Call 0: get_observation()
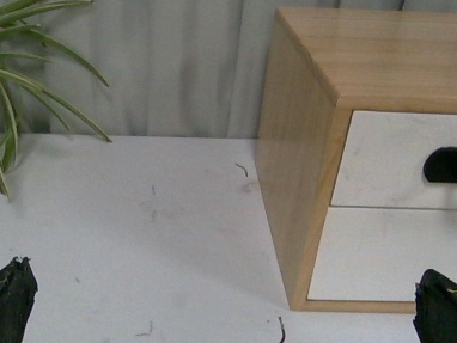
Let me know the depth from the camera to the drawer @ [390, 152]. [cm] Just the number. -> 35.2
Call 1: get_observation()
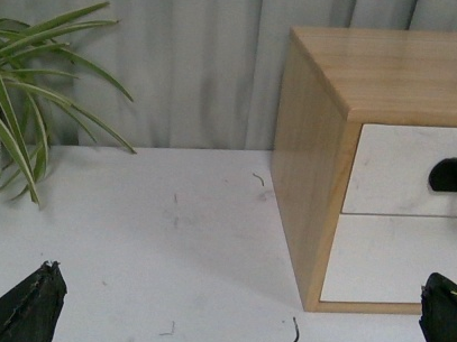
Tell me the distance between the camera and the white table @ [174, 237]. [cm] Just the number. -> 50.8
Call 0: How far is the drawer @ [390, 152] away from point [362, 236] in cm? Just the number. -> 7.9
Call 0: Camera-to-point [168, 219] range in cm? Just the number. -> 52.6
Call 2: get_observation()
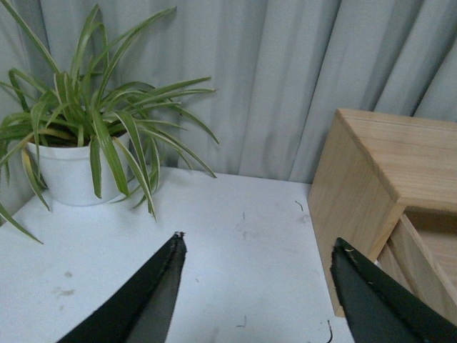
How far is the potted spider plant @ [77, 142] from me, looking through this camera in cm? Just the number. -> 43.2
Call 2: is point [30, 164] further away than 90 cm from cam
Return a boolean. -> false
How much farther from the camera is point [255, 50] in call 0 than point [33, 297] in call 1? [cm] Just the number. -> 51.4
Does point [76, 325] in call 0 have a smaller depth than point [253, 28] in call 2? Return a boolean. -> true
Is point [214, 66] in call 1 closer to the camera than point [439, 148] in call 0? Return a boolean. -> false
